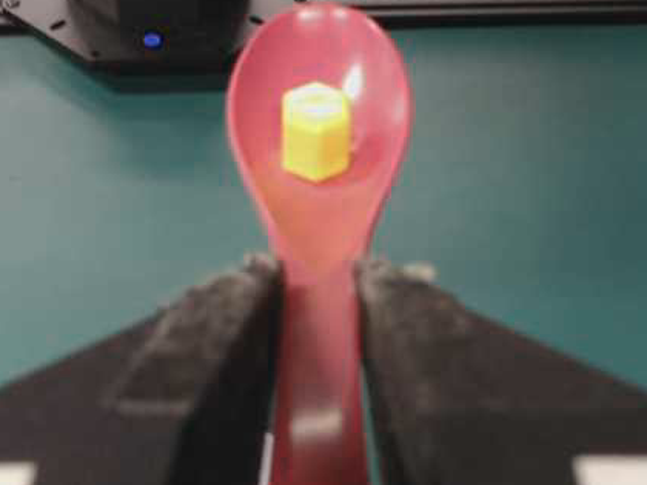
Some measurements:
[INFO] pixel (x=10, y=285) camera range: 21 inches
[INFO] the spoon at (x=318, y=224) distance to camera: 7 inches
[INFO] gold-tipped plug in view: NO
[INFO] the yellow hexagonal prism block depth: 8 inches
